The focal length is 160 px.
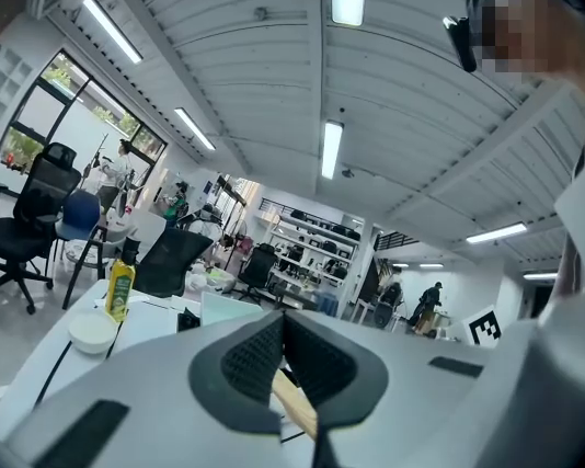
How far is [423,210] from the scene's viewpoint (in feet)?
9.288

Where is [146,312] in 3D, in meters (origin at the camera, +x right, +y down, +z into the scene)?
(-0.383, 0.213, 0.321)

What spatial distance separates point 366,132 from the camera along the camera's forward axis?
72.57 inches

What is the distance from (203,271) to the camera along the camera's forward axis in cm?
236.2

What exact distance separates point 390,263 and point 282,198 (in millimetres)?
3920

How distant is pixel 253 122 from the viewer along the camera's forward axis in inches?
94.29

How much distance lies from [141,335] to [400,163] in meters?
2.936

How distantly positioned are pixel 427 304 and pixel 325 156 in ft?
13.425

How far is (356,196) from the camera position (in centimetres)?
360.4

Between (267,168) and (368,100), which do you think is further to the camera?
(267,168)

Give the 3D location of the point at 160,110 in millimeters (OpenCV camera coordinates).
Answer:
(-2785, -2682, 2405)

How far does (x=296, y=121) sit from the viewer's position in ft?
6.902

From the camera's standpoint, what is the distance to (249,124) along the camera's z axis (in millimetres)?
2468

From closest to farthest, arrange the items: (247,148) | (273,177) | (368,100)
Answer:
(368,100) < (247,148) < (273,177)

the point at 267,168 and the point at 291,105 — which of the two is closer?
the point at 291,105

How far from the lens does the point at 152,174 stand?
3038 mm

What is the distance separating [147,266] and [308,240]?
2.963 meters

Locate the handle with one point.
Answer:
[296,402]
